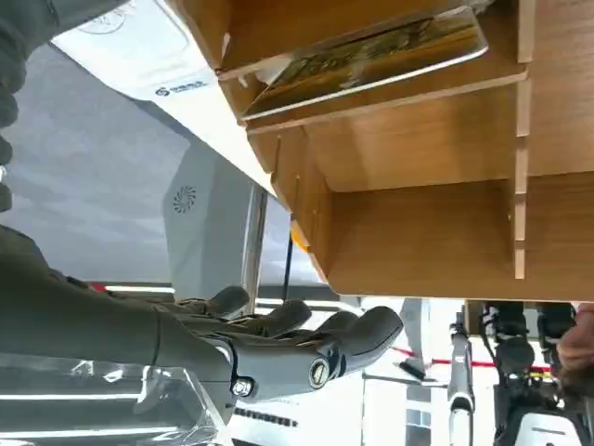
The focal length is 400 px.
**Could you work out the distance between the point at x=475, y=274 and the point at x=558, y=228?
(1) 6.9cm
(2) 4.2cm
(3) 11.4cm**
(2) 4.2cm

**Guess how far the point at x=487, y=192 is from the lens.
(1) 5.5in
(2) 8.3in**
(2) 8.3in

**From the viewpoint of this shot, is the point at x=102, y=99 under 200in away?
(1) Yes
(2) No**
(1) Yes

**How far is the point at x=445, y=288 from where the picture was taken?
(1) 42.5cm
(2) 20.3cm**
(2) 20.3cm

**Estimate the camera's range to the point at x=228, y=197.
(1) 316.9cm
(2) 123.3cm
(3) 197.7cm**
(2) 123.3cm

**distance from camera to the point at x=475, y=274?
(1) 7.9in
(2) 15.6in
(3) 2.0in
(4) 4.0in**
(1) 7.9in

